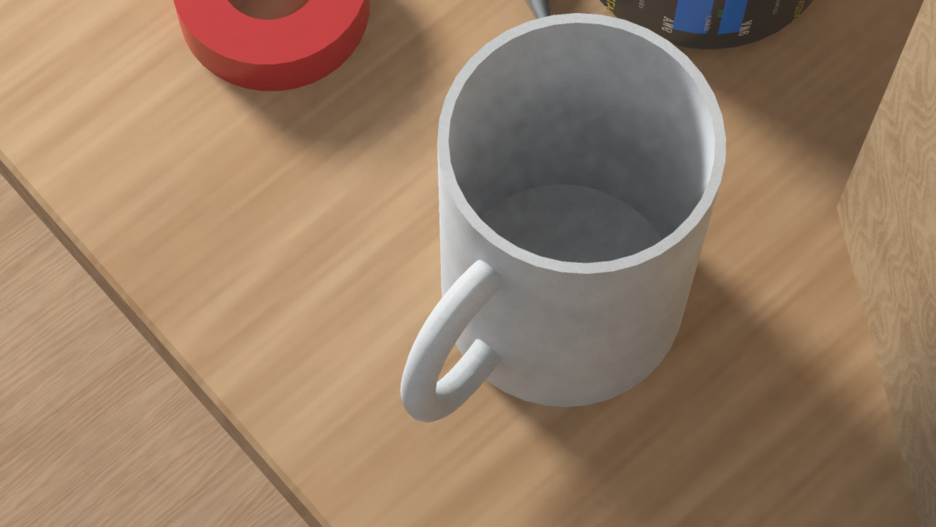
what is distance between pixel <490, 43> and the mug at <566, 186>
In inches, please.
4.3 inches

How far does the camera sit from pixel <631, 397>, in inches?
24.7 inches

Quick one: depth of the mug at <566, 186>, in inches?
25.7 inches

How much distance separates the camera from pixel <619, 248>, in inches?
25.3 inches

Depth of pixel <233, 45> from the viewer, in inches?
25.8 inches

